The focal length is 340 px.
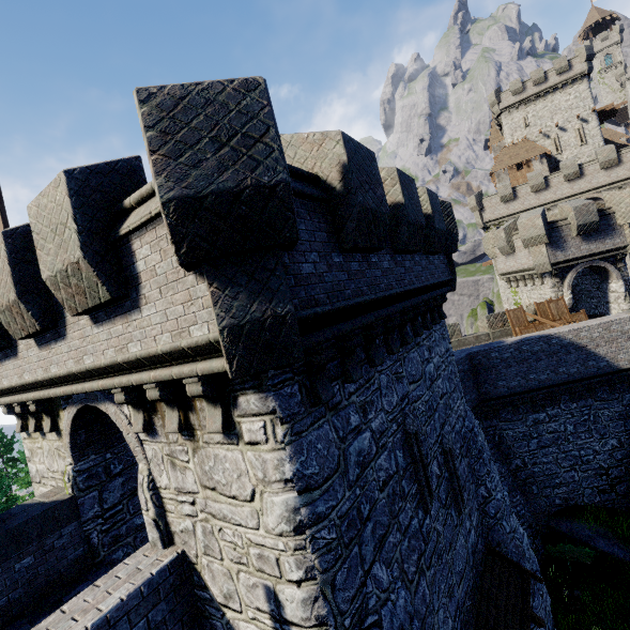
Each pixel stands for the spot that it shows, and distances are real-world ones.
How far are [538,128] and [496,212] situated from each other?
17.8 m

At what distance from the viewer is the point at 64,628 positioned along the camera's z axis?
186 inches

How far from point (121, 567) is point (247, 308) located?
5292mm

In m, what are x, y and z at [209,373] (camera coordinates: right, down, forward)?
(-1.34, 0.74, 4.32)

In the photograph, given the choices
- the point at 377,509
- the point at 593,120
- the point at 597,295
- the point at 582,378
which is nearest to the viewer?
the point at 377,509

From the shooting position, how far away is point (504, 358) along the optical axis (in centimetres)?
1770

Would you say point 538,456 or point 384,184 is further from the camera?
point 538,456

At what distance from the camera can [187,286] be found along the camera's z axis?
4.18 meters

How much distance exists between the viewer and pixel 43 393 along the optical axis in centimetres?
727

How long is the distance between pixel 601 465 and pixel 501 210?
29944mm

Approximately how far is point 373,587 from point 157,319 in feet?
16.7

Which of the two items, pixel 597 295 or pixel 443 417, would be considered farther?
pixel 597 295

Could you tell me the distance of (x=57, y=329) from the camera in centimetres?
631

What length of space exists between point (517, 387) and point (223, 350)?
18.2 metres

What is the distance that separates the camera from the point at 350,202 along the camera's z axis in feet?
17.3

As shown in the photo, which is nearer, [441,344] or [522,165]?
[441,344]

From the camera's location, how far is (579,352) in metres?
17.5

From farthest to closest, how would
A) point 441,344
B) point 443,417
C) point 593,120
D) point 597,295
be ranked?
point 593,120 → point 597,295 → point 441,344 → point 443,417

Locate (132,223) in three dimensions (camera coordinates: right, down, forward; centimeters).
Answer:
(-241, -121, 446)

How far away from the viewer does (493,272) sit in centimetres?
7367

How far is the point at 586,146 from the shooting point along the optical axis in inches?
1739

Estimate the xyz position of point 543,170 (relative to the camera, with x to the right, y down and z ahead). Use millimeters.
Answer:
(30290, -19178, 45255)

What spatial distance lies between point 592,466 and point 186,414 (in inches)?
856
